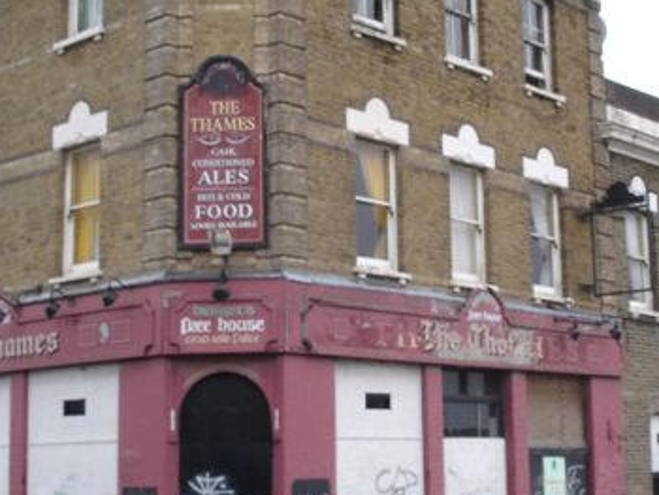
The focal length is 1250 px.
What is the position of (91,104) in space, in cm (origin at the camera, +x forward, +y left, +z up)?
(1761, 336, 202)

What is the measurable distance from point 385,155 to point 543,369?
463 centimetres

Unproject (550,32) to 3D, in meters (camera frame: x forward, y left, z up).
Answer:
(21.63, -3.85, 3.73)

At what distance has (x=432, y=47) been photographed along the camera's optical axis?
18958 mm

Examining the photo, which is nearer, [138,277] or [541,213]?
[138,277]

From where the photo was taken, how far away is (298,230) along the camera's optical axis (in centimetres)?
1617

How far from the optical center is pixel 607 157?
22.2 meters

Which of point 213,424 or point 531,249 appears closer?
point 213,424

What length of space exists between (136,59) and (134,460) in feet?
17.6

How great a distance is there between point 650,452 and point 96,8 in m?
12.5

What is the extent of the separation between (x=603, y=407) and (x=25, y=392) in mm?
9611

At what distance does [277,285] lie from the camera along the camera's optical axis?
1575 cm

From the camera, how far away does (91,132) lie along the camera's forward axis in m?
17.5

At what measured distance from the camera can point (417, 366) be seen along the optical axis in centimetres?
1777

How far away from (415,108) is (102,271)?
5188mm

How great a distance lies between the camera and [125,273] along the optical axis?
16.6 meters

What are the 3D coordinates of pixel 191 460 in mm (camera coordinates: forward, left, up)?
(15747, 1741, -2677)

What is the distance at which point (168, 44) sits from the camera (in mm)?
16432

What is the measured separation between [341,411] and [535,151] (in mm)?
6467

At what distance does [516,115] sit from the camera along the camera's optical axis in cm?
2042

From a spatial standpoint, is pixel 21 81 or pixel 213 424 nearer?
pixel 213 424
